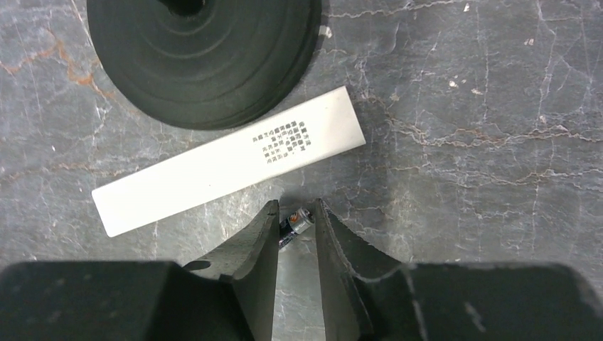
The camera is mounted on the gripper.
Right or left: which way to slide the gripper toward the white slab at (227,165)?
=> left
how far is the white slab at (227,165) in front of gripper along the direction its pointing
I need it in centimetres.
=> 2.0 cm
